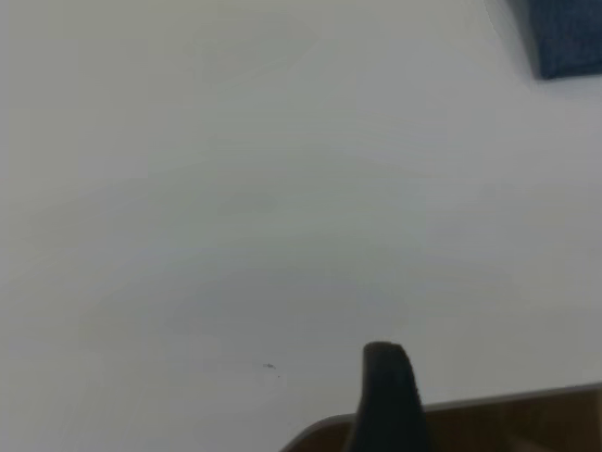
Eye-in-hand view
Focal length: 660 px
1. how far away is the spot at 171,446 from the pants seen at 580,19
411 mm or so.
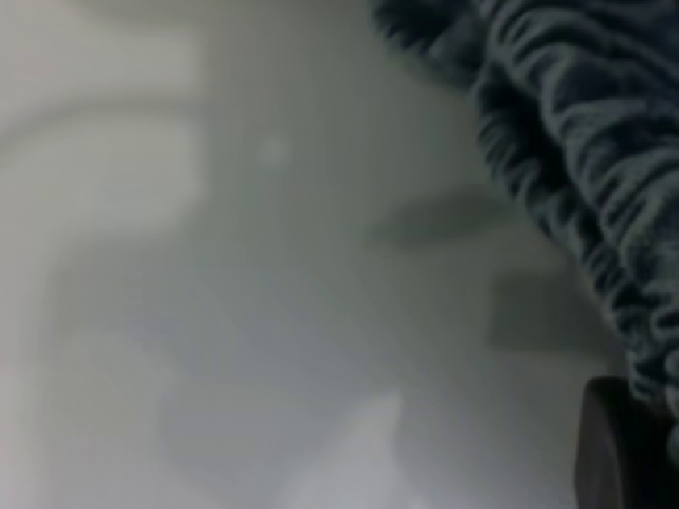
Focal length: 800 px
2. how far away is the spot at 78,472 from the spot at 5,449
15 mm or so.
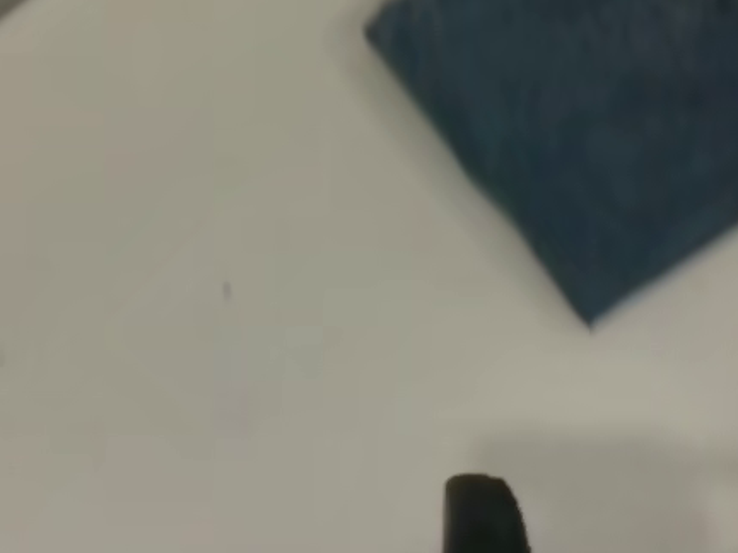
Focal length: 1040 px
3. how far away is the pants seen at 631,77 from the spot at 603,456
175 mm or so.
